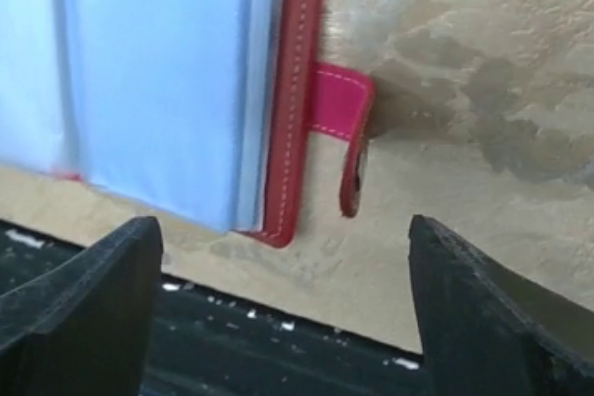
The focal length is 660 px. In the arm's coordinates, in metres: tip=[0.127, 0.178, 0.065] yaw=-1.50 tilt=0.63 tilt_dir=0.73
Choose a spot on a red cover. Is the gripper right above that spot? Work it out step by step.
Red cover: at (343, 103)
Where the gripper would land: (354, 155)
Offset right in the image ~ -0.004 m
Offset up in the image ~ 0.016 m
Image right, in the arm's axes = (cos(yaw), sin(yaw)) = (cos(-1.50), sin(-1.50)) = (0.071, -0.997)
Image up, in the arm's axes = (-sin(yaw), cos(yaw)) = (0.997, 0.071)
Move = offset right * image right + offset up * image up = -0.004 * (0.071, -0.997) + 0.016 * (0.997, 0.071) = (0.016, 0.005) m
New position = tip + move = (0.127, 0.178) + (0.016, 0.005) = (0.143, 0.183) m
Distance to move = sqrt(0.016**2 + 0.005**2) = 0.017 m
Lined up (within 0.02 m)? 0.017 < 0.02, so yes
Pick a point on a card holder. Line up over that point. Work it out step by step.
Card holder: at (110, 32)
Where the gripper would land: (354, 155)
Offset right in the image ~ -0.071 m
Offset up in the image ~ 0.034 m
Image right, in the arm's axes = (cos(yaw), sin(yaw)) = (cos(-1.50), sin(-1.50)) = (0.071, -0.997)
Image up, in the arm's axes = (-sin(yaw), cos(yaw)) = (0.997, 0.071)
Move = offset right * image right + offset up * image up = -0.071 * (0.071, -0.997) + 0.034 * (0.997, 0.071) = (0.029, 0.073) m
New position = tip + move = (0.127, 0.178) + (0.029, 0.073) = (0.156, 0.251) m
Distance to move = sqrt(0.029**2 + 0.073**2) = 0.079 m
Lined up already (within 0.02 m)? 0.079 >= 0.02, so no
